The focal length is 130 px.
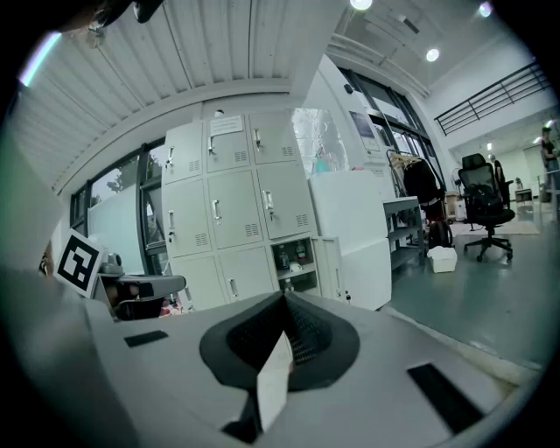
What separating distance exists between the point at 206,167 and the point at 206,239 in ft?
1.418

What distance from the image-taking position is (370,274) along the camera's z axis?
30.74 inches

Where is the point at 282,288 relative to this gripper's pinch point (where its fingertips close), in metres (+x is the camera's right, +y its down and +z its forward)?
(0.010, 0.381, 0.736)

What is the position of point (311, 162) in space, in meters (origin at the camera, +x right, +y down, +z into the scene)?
(0.220, -0.452, 0.896)

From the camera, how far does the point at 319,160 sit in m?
0.852

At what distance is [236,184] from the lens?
0.731 metres

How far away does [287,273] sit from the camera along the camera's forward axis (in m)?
0.848

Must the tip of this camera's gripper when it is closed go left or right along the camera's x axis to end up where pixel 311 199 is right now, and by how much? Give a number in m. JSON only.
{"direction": "right", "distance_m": 0.203}

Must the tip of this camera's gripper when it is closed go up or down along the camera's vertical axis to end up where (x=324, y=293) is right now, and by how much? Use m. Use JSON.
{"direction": "down", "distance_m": 0.379}

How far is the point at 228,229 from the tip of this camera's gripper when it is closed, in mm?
669

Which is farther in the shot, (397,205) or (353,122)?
(353,122)

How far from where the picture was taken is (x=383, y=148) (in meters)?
1.638

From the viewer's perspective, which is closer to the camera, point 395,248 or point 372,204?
point 372,204

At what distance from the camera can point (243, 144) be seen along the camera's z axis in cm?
75.1

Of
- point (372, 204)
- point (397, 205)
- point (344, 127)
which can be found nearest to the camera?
point (372, 204)

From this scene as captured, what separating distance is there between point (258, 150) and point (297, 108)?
0.612 meters

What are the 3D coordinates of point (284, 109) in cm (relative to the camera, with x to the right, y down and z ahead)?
(2.4, -87.3, 82.0)

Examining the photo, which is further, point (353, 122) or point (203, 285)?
point (353, 122)

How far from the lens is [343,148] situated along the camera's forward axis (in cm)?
98.0

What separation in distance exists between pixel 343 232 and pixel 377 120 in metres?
3.287

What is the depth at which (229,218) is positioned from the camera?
2.343 feet

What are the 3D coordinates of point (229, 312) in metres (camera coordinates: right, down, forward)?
(-0.031, 0.054, 0.068)

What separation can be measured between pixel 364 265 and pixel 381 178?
1518mm

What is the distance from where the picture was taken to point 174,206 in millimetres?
660

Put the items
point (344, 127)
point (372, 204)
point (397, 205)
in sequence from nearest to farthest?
1. point (372, 204)
2. point (397, 205)
3. point (344, 127)

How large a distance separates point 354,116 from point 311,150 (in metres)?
1.604

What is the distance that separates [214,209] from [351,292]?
99.0cm
